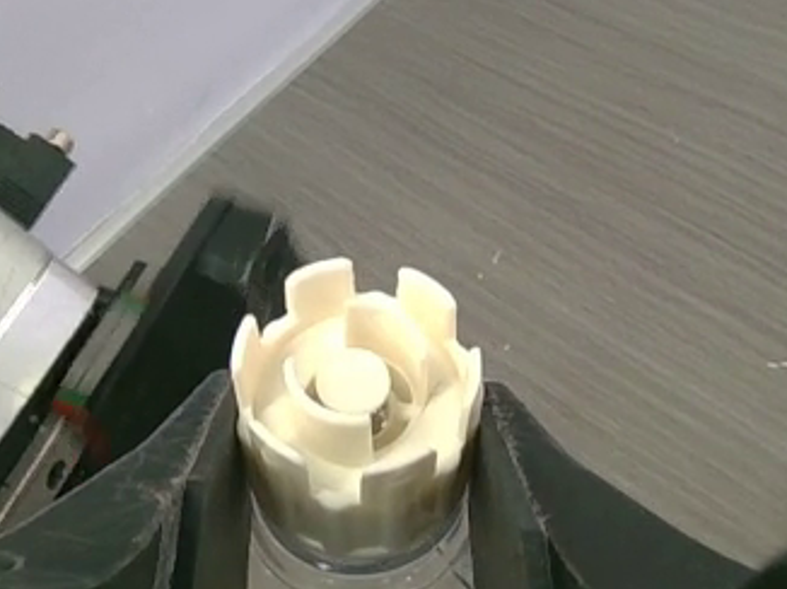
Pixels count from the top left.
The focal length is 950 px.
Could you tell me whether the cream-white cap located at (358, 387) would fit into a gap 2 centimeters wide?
No

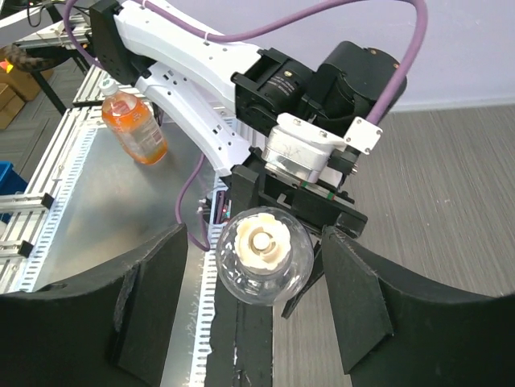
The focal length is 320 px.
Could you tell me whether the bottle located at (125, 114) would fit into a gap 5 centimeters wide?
No

